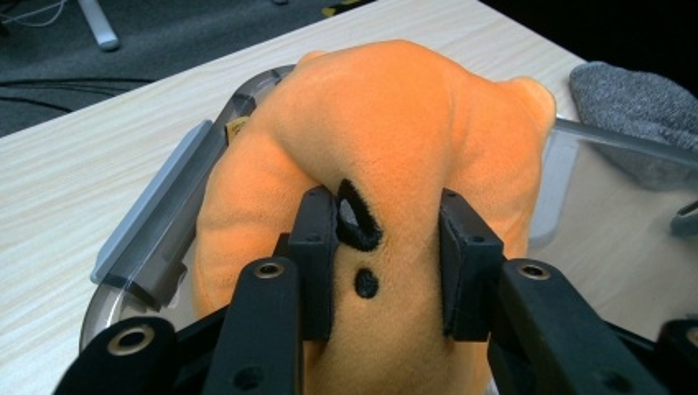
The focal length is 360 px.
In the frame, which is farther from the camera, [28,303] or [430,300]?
[28,303]

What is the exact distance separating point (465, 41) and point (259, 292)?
0.46m

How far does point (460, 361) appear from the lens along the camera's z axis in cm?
8.7

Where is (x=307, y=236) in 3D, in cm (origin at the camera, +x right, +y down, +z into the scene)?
(-0.9, 0.8, 7.7)

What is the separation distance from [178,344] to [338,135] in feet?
0.18

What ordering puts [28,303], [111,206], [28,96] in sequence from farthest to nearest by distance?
[28,96] > [111,206] > [28,303]

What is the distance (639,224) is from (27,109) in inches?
64.28

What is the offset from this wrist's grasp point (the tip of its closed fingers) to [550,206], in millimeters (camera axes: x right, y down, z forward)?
(156, 0, 179)

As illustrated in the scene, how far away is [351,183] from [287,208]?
0.02 m

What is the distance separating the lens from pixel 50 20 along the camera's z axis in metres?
1.48

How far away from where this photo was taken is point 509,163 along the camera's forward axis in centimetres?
10.6

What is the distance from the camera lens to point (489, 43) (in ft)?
1.44

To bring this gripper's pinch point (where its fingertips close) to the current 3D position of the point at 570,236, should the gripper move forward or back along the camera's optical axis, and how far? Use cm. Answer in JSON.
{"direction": "forward", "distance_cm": 17.4}

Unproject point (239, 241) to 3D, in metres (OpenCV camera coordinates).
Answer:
(-0.030, 0.012, 0.099)

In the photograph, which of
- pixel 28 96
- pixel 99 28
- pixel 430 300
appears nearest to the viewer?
pixel 430 300

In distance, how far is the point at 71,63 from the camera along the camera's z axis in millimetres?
1337

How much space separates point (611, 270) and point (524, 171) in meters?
0.23

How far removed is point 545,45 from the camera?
1.458ft

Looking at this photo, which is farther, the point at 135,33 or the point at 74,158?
the point at 135,33

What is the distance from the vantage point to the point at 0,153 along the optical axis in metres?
0.30

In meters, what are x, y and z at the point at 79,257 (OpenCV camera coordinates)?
(-0.192, 0.043, 0.253)

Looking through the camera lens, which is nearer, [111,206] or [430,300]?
[430,300]

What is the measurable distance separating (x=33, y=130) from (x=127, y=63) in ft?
4.16

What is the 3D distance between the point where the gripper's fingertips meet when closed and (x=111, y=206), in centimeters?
25.6

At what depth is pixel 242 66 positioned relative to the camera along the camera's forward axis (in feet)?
1.27

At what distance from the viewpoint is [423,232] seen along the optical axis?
85 mm

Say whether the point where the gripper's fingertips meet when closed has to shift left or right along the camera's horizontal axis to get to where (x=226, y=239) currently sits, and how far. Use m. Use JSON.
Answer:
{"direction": "left", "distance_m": 0.044}
